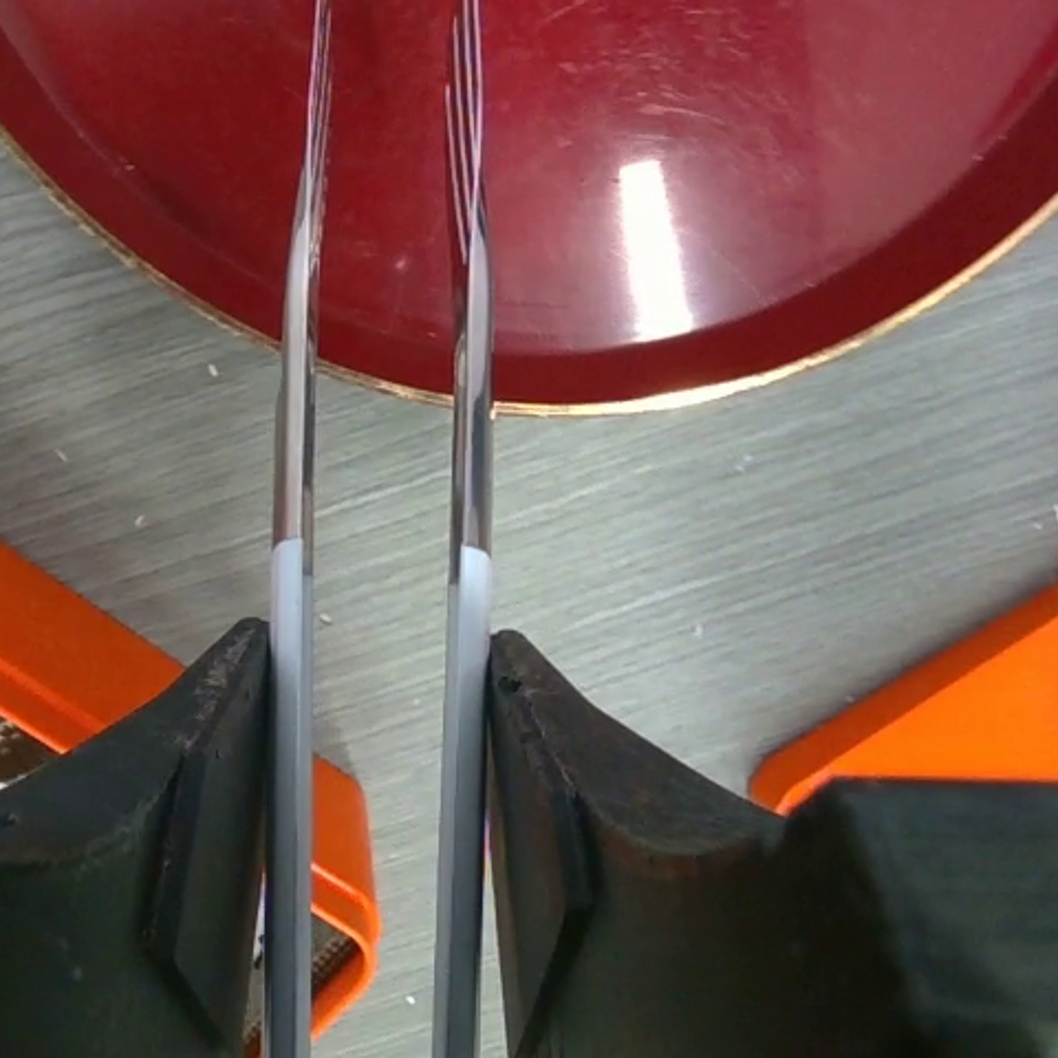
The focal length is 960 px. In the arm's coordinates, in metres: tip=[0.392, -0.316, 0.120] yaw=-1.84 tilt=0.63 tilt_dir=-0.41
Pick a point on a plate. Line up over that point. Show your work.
Plate: at (776, 159)
Going straight down, the gripper lands at: (340, 510)
Error right in the image ≈ 0.102 m
Error up in the image ≈ 0.084 m
Image right, in the arm's axes = (cos(yaw), sin(yaw)) = (cos(-1.84), sin(-1.84)) = (-0.266, -0.964)
Image up, in the arm's axes = (-sin(yaw), cos(yaw)) = (0.964, -0.266)
Move = error right × image right + error up × image up = 0.102 × (-0.266, -0.964) + 0.084 × (0.964, -0.266) = (0.054, -0.121) m
Target = tip + move = (0.392, -0.316) + (0.054, -0.121) = (0.446, -0.437) m
Distance to move = √(0.054² + (-0.121)²) = 0.133 m
Lined up to begin with (within 0.02 m)? 0.133 ≥ 0.02, so no
